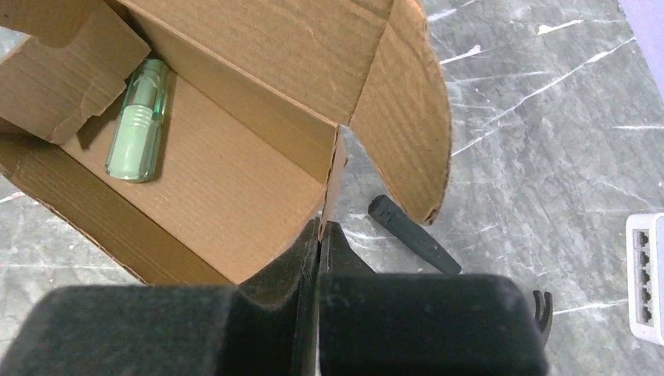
In the wrist camera image, does the box at (291,68) need to be moved right or left to be at the pale green bottle?
A) left B) right
-> A) left
Would a robot that picked up the box at (291,68) and carried it to the pale green bottle need to move it farther from the camera or closer to the camera?
A) closer B) farther
-> B) farther
